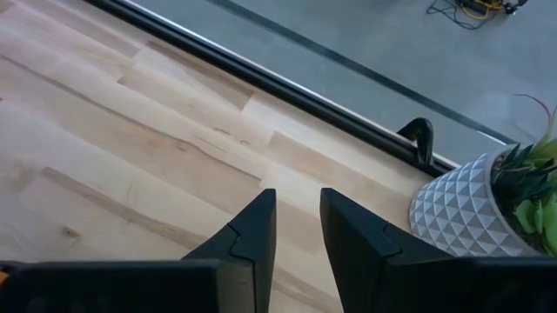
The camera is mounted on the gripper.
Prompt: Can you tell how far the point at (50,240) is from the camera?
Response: 28.4 cm.

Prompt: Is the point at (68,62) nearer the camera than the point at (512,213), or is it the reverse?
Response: The point at (512,213).

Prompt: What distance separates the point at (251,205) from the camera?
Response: 8.8 cm.

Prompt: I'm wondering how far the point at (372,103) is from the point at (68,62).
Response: 153.4 cm.

